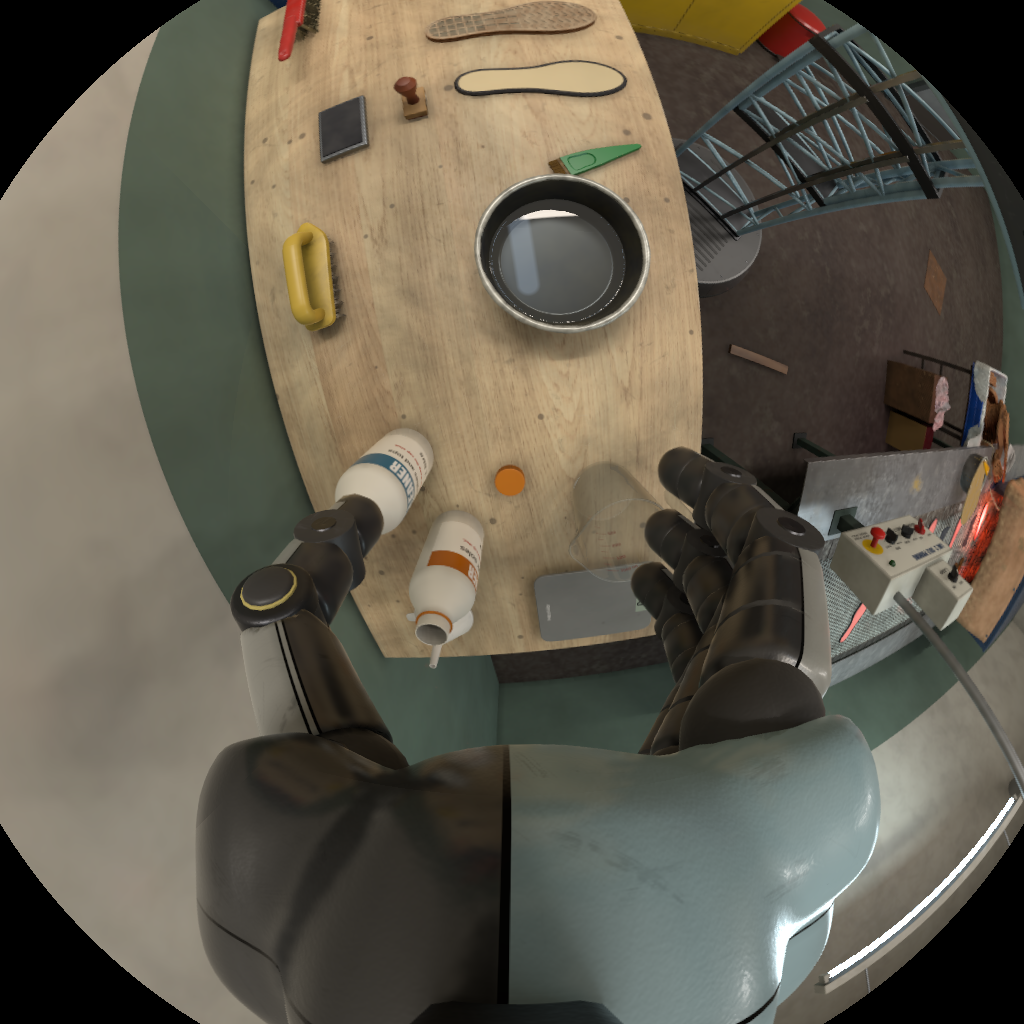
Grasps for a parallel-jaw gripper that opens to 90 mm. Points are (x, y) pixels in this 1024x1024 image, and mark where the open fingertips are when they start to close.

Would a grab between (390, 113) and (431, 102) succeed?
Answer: No

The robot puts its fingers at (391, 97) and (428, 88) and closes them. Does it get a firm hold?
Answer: Yes

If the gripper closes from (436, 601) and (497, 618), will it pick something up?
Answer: No

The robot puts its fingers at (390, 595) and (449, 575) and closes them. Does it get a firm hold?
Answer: No

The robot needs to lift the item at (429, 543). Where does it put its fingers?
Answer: [[408, 603], [466, 618]]

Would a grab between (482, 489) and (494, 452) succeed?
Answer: No

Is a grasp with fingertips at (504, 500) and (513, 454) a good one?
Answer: Yes

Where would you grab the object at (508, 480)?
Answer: [[488, 477], [532, 478]]

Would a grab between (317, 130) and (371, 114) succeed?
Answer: Yes

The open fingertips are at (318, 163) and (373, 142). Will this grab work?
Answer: No

